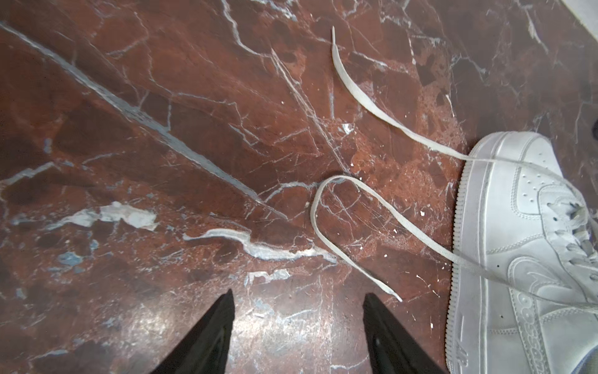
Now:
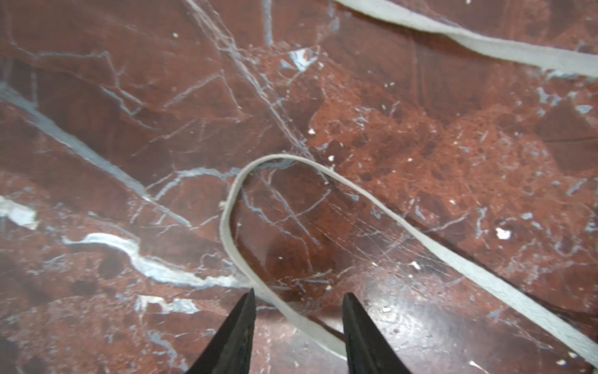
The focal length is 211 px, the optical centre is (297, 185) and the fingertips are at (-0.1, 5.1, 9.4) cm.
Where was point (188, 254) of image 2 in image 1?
[286, 237]
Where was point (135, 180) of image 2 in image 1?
[251, 189]
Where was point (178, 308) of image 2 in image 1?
[277, 276]
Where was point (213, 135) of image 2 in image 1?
[303, 162]
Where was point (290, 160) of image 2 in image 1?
[344, 179]
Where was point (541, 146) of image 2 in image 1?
[430, 177]
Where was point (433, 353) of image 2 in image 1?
[404, 274]
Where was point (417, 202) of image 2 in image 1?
[394, 200]
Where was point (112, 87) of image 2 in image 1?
[237, 125]
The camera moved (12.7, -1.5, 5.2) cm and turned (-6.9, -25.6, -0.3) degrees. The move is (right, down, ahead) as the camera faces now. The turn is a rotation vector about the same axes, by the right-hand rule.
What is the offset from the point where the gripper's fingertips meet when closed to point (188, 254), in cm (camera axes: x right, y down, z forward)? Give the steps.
Same point in image 1: (286, 237)
Lens distortion: small
Corrected for the turn = (286, 237) rotated by (6.9, 25.6, 0.3) degrees = (384, 214)
Shift in x = 384 - 188 = 196 px
Pixels from centre = 384 - 297 = 87 px
Depth = (focal length * move right - pixels from centre * move ahead) / shift = (211 * 12.7 - 87 * 5.2) / 196 = (2679.7 - 452.4) / 196 = 2227.3 / 196 = 11.4 cm
Right of the camera ≈ -5.9 cm
Down from the camera ≈ 3.5 cm
Offset = (right, down, depth) - fingertips = (-5.9, 3.5, 11.4) - (-0.1, 5.1, 9.4) = (-5.8, -1.6, 2.0) cm
Between the fingers? no
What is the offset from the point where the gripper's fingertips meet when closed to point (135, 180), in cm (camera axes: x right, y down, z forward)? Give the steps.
Same point in image 1: (251, 189)
Lens distortion: small
Corrected for the turn = (251, 189) rotated by (6.9, 25.6, 0.3) degrees = (347, 163)
Shift in x = 347 - 135 = 212 px
Pixels from centre = 347 - 297 = 50 px
Depth = (focal length * move right - pixels from centre * move ahead) / shift = (211 * 12.7 - 50 * 5.2) / 212 = (2679.7 - 260) / 212 = 2419.7 / 212 = 11.4 cm
Right of the camera = (x - centre x) * depth / focal length = (135 - 297) * 11.4 / 211 = -8.8 cm
Down from the camera = (y - centre y) * depth / focal length = (180 - 185) * 11.4 / 211 = -0.3 cm
Offset = (right, down, depth) - fingertips = (-8.8, -0.3, 11.4) - (-0.1, 5.1, 9.4) = (-8.7, -5.4, 2.0) cm
Between the fingers? no
